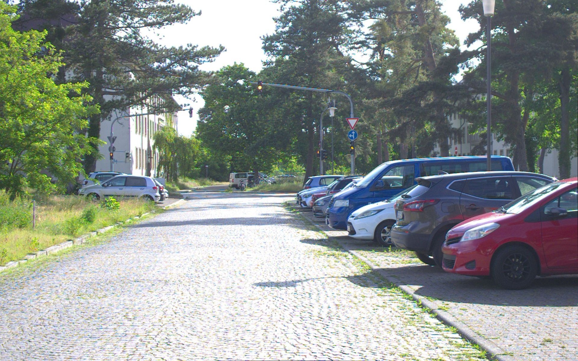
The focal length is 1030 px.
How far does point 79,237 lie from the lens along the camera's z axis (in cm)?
2417

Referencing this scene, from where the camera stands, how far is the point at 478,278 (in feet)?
44.8

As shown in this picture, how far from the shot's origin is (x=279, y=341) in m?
9.60

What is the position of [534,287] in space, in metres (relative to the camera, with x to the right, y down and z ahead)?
(3.25, 1.44, 13.54)

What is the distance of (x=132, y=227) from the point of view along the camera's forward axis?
31290 millimetres

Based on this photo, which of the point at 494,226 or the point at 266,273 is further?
the point at 266,273

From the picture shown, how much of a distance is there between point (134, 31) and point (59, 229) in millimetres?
47018

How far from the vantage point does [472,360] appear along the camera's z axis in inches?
352

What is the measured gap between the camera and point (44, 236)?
2334 cm

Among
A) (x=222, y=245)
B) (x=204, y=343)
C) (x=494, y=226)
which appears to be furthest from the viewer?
(x=222, y=245)

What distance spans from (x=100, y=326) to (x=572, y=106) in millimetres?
54335

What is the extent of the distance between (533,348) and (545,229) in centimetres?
455

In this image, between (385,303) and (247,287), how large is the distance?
2.14 meters

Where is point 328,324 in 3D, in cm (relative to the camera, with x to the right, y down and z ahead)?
(42, 150, 1052)

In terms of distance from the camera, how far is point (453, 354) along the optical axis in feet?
30.2

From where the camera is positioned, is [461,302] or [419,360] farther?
[461,302]

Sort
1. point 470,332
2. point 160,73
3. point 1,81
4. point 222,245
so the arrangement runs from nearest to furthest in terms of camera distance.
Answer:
point 470,332 < point 222,245 < point 1,81 < point 160,73

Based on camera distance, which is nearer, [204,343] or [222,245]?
[204,343]

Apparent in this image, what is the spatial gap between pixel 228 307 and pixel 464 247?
3869 millimetres

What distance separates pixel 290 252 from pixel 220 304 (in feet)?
28.3

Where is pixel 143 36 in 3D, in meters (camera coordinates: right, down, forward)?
(-9.65, -9.42, 69.51)

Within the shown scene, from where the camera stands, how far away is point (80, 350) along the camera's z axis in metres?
9.00

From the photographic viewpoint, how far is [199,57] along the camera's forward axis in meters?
69.0
